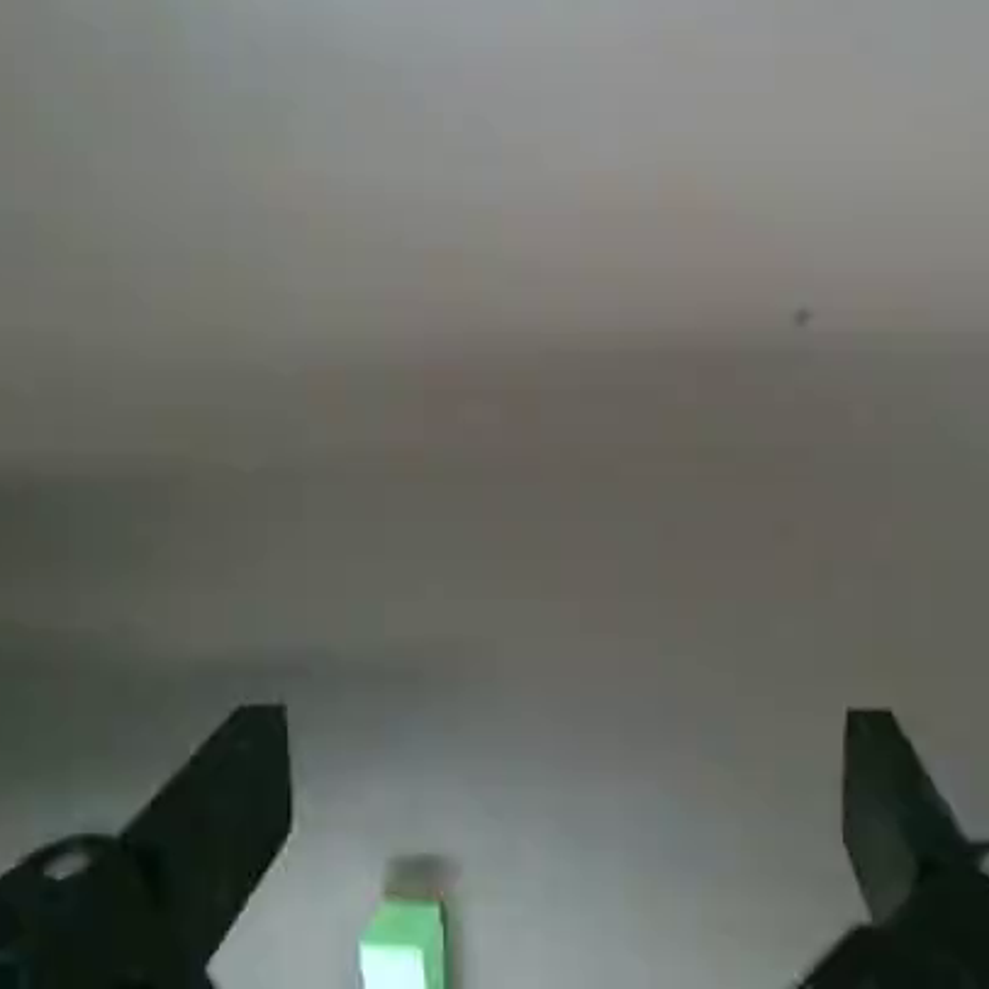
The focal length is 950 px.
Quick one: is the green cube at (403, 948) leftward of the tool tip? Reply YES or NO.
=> YES
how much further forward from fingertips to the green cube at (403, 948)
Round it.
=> Around 12 cm to go.
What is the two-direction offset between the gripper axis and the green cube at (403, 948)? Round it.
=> It's 6 cm left and 13 cm down in the gripper's frame.
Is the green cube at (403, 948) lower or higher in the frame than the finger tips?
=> In the frame, the green cube at (403, 948) appears lower than the finger tips.
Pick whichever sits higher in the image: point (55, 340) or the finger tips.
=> Point (55, 340) is higher in the image.
